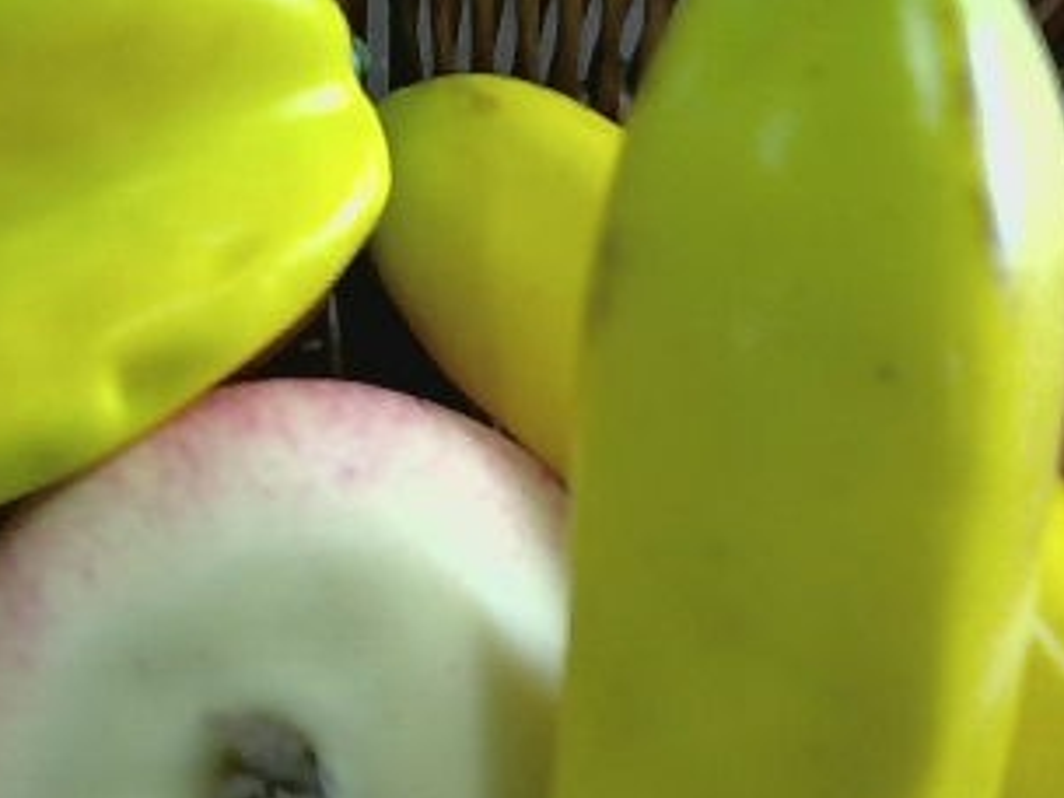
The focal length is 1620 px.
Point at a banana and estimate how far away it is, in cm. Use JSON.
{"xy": [824, 376], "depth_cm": 8.7}
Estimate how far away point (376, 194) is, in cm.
16.2
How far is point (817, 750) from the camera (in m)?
0.093
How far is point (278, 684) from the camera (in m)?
0.136
